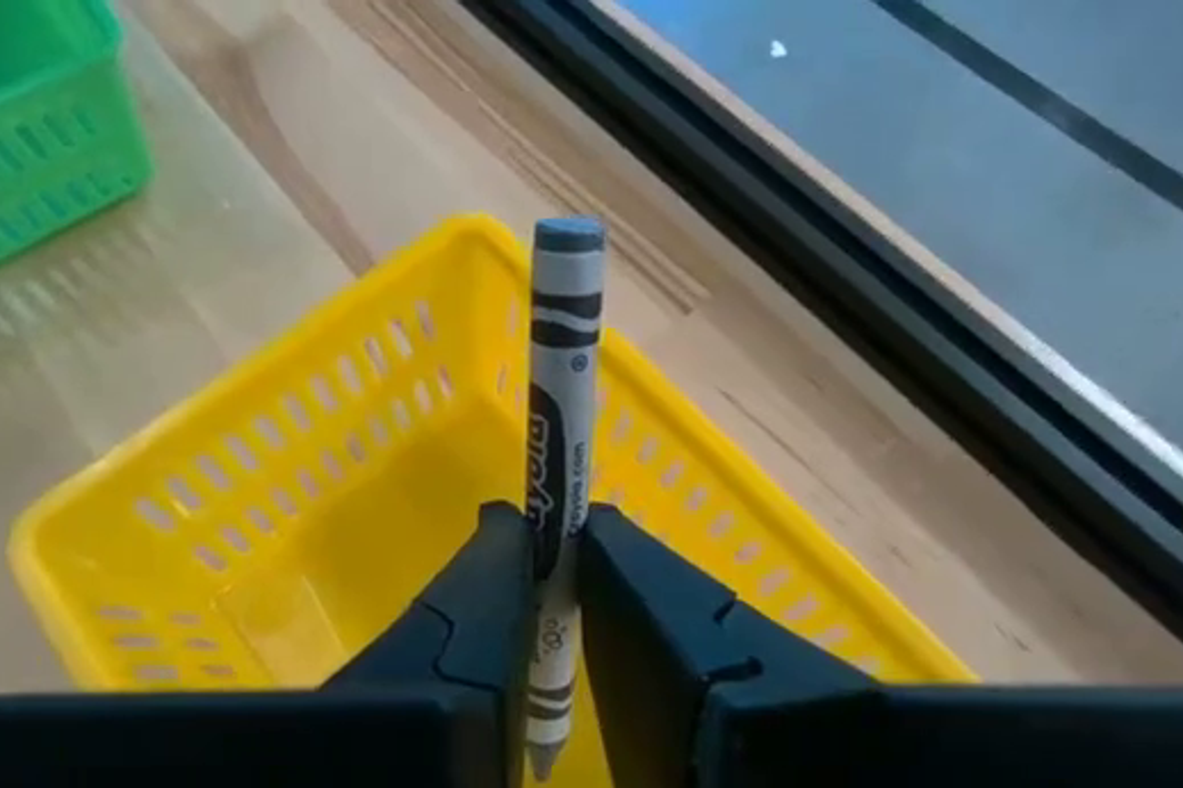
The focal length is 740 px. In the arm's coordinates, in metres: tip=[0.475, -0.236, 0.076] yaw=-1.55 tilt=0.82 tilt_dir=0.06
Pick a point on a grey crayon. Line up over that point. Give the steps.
Grey crayon: at (552, 388)
Spot straight below the gripper: (564, 535)
Error right in the picture: about -0.003 m
Error up in the picture: about 0.010 m
Picture right, in the arm's axes = (cos(yaw), sin(yaw)) = (cos(-1.55), sin(-1.55)) = (0.021, -1.000)
Picture up, in the arm's axes = (-sin(yaw), cos(yaw)) = (1.000, 0.021)
Move = error right * picture right + error up * picture up = -0.003 * (0.021, -1.000) + 0.010 * (1.000, 0.021) = (0.010, 0.003) m
Target = tip + move = (0.475, -0.236) + (0.010, 0.003) = (0.485, -0.233) m
Length of the move = sqrt(0.010^2 + 0.003^2) = 0.010 m
Lined up before the move (within 0.02 m)? 0.010 < 0.02, so yes
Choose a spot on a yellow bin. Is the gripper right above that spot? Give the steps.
Yellow bin: at (274, 502)
Spot straight below the gripper: (564, 535)
Error right in the picture: about -0.064 m
Error up in the picture: about 0.026 m
Picture right, in the arm's axes = (cos(yaw), sin(yaw)) = (cos(-1.55), sin(-1.55)) = (0.021, -1.000)
Picture up, in the arm's axes = (-sin(yaw), cos(yaw)) = (1.000, 0.021)
Move = error right * picture right + error up * picture up = -0.064 * (0.021, -1.000) + 0.026 * (1.000, 0.021) = (0.025, 0.065) m
Target = tip + move = (0.475, -0.236) + (0.025, 0.065) = (0.500, -0.171) m
Length of the move = sqrt(0.025^2 + 0.065^2) = 0.070 m
Lined up (within 0.02 m)? 0.070 >= 0.02, so no
